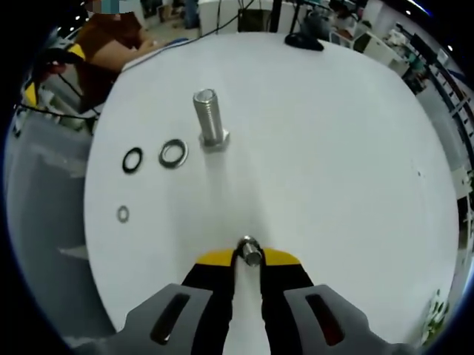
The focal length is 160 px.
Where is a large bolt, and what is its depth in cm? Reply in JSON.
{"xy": [209, 119], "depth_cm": 12.0}
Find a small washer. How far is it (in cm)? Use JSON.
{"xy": [124, 214], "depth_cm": 13.7}
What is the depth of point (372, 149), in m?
0.171
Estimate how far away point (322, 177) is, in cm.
15.4
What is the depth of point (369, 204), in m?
0.145
